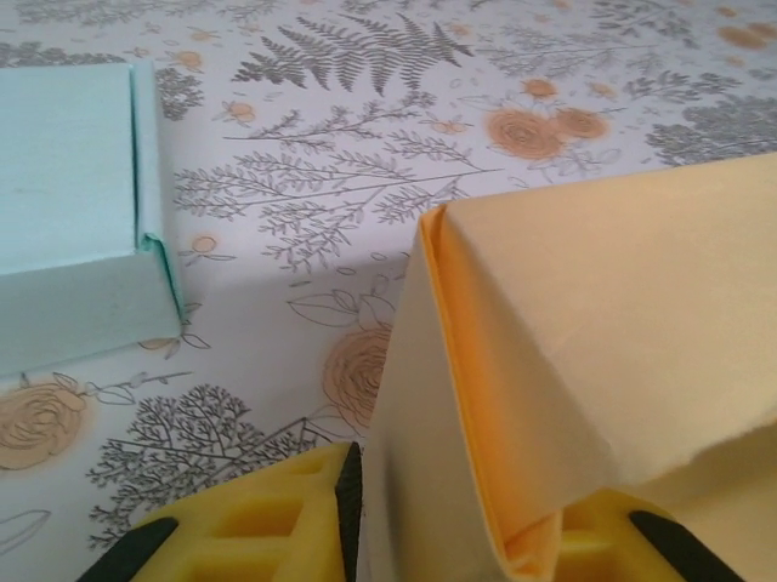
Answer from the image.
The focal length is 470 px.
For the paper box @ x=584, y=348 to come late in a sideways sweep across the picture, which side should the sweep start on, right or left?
left

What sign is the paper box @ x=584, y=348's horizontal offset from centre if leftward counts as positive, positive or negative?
negative

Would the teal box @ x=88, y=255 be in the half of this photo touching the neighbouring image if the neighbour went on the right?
no

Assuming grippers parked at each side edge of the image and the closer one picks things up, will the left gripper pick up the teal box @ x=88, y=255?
yes

